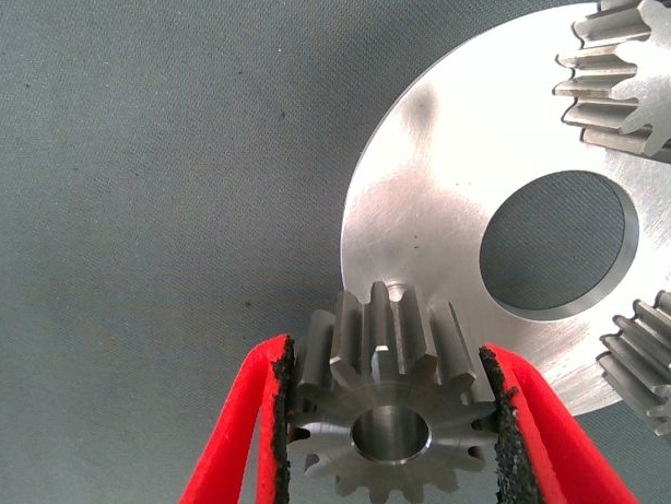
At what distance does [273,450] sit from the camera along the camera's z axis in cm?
6.9

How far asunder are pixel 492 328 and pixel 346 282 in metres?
0.05

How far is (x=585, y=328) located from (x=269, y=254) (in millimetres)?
105

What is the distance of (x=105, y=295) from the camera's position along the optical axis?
13.9 centimetres

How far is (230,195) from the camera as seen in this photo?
12.8 cm

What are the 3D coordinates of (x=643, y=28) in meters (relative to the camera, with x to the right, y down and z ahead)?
(0.063, -0.046, 0.085)

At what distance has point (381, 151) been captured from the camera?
4.60 inches

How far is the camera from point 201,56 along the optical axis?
0.375 feet

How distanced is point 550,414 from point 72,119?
137 mm

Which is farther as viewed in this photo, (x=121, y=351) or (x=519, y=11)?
(x=121, y=351)

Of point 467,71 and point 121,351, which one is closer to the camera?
point 467,71

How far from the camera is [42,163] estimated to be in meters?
0.12

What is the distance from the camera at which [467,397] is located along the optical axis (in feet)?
0.26

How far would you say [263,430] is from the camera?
0.07 m

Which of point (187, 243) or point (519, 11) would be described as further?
point (187, 243)

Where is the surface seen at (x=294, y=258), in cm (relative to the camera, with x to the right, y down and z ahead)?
(-1.3, 0.2, 13.4)

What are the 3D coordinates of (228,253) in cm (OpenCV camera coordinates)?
(-3.3, 0.0, 13.4)

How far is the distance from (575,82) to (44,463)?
0.726 feet

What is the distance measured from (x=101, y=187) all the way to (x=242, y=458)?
9.6 centimetres

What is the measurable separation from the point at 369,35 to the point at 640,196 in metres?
0.09

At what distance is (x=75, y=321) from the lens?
143mm
